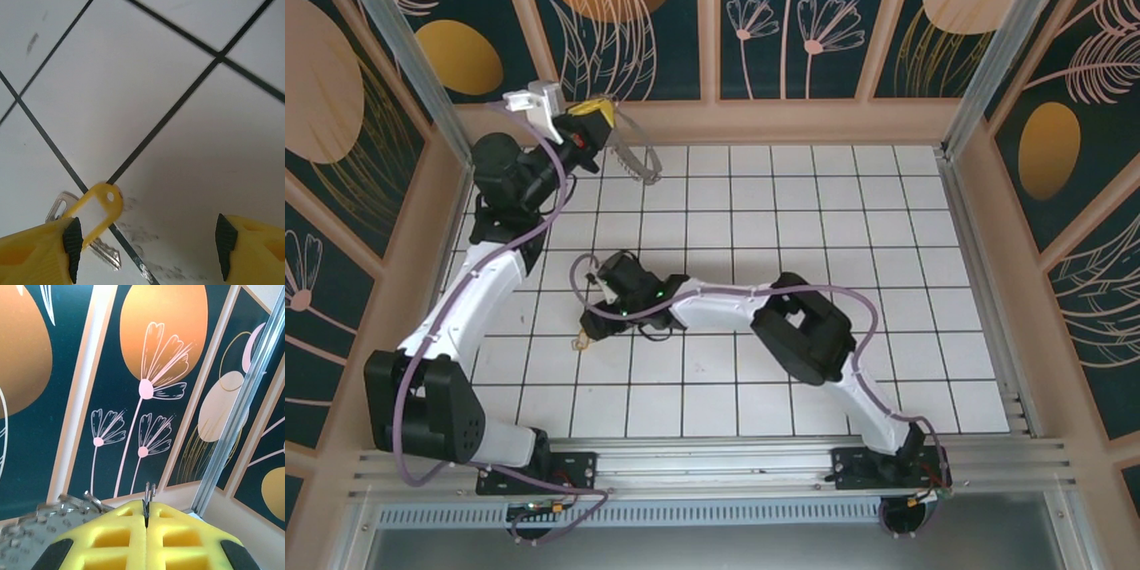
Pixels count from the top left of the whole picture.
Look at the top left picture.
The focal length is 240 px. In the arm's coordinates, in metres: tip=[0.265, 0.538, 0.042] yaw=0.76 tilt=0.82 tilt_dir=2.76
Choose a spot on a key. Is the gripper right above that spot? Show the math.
Key: pixel (99, 223)
Spot straight below the gripper: (169, 224)
Error right in the image: about -0.039 m
Error up in the image: about 0.000 m
Image right, in the arm's axes = (cos(yaw), sin(yaw)) = (cos(0.76), sin(0.76)) = (0.725, 0.689)
Image up, in the arm's axes = (-sin(yaw), cos(yaw)) = (-0.689, 0.725)
Move = error right * image right + error up * image up = -0.039 * (0.725, 0.689) + 0.000 * (-0.689, 0.725) = (-0.028, -0.027) m
Target = tip + move = (0.265, 0.538) + (-0.028, -0.027) = (0.237, 0.511) m
Length of the move = sqrt((-0.028)^2 + (-0.027)^2) = 0.039 m
Lined up (within 0.02 m)? 0.039 >= 0.02, so no
